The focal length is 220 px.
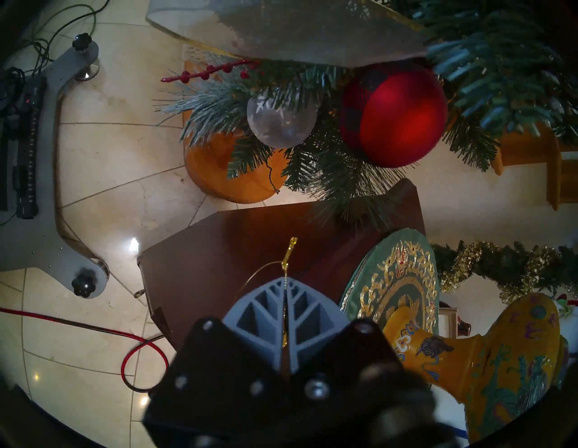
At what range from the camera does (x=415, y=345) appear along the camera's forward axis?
0.631 ft

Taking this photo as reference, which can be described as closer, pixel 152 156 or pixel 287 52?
pixel 287 52

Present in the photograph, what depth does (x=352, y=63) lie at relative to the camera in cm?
11.8

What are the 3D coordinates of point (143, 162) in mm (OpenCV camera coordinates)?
(-455, -189, 661)

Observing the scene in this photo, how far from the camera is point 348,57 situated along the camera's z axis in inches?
4.43

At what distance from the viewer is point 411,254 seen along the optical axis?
23.2 cm

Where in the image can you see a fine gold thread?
[285,265]

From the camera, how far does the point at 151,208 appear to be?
68.0cm

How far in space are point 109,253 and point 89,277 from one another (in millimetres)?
128

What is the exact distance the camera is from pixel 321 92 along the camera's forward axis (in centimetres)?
15.2

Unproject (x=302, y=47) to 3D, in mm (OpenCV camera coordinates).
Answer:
(10, -99, 114)

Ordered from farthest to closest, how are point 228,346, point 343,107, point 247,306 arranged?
point 343,107 > point 247,306 > point 228,346

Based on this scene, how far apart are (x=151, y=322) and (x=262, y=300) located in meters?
0.781

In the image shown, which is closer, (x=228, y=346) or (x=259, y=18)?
(x=228, y=346)

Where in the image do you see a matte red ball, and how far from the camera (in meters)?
[396, 116], 0.130 meters

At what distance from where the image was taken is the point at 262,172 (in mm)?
673

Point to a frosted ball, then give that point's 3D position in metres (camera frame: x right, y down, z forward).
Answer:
(281,122), at (-0.004, -0.103, 0.225)

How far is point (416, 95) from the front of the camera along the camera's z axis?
4.87 inches

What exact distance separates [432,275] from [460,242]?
26.88 inches

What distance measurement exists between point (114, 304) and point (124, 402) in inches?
14.58
